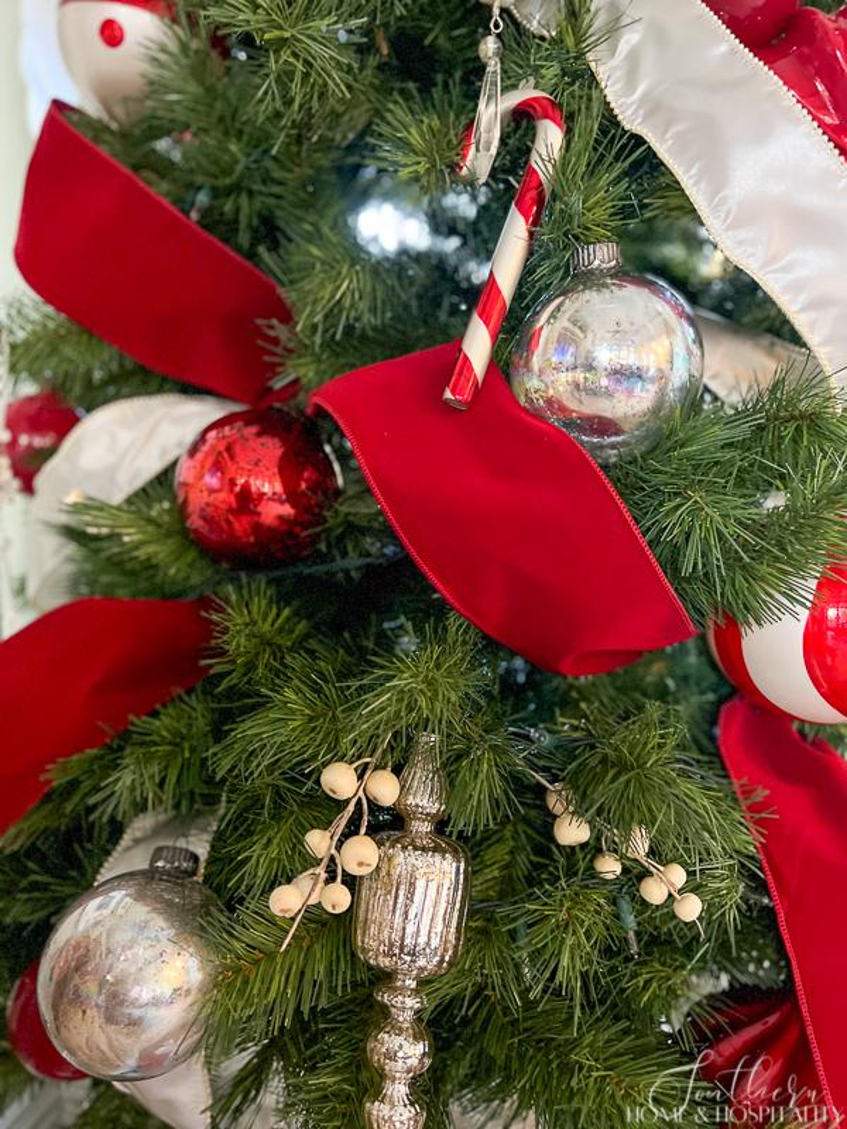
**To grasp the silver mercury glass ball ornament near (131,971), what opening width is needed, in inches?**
2.7

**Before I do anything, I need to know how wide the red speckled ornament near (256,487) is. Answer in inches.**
2.9

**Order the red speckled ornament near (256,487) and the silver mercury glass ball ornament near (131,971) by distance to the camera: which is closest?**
silver mercury glass ball ornament

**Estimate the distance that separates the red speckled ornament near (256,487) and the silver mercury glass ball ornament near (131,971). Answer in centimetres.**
22.3

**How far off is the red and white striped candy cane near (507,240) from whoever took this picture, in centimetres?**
54.6

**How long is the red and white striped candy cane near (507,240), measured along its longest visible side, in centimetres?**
13.5

